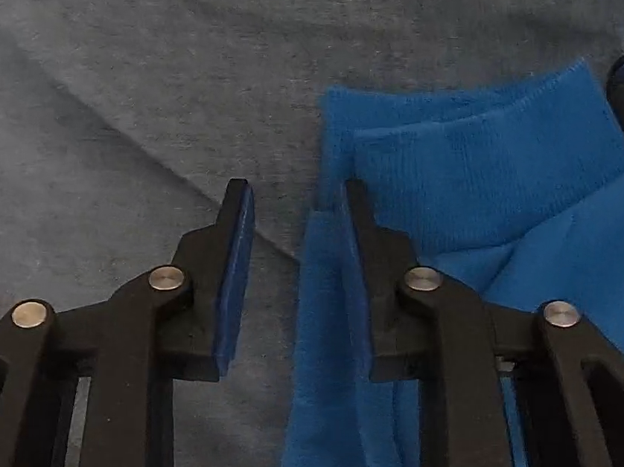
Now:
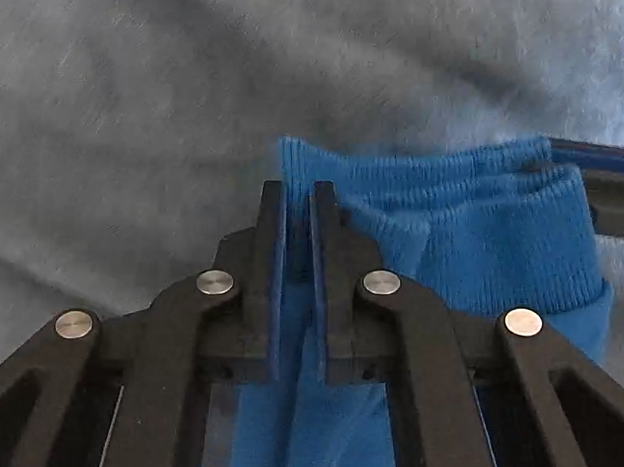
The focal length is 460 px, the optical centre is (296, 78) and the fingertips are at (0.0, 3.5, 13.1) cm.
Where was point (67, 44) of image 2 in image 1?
out of view
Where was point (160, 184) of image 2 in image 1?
[308, 54]
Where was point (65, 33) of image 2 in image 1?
out of view
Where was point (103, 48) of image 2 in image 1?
out of view
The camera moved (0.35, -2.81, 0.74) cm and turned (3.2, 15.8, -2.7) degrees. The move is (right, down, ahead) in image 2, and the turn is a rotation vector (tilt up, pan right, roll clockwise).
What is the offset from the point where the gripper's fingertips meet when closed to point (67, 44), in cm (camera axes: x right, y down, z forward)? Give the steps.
In image 1: out of view, so can't triangulate
Depth ≈ 11.5 cm
Right of the camera ≈ -6.3 cm
Down from the camera ≈ -0.9 cm
Offset = (right, down, depth) - fingertips = (-6.3, -0.9, 11.5) - (0.0, 3.5, 13.1) = (-6.3, -4.4, -1.6) cm
Between the fingers? no
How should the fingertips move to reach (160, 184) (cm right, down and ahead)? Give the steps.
In image 1: (308, 54)
Lens distortion: small
With the camera's turn undone = (308, 54) rotated by (-3.2, -15.8, 2.7) degrees = (179, 77)
Disparity in y = 77 - 184 = -107 px
Pixels from centre = 77 - 78 = -1 px
Depth = (focal length * move down - pixels from centre * move ahead) / disparity = (460 * (-2.81) - (-1) * 0.74) / (-107) = (-1292.6 - (-0.74)) / (-107) = -1291.86 / (-107) = 12.1 cm
Right of the camera ≈ -3.8 cm
Down from the camera ≈ 2.9 cm
Offset = (right, down, depth) - fingertips = (-3.8, 2.9, 12.1) - (0.0, 3.5, 13.1) = (-3.8, -0.6, -1.0) cm
Between the fingers? maybe
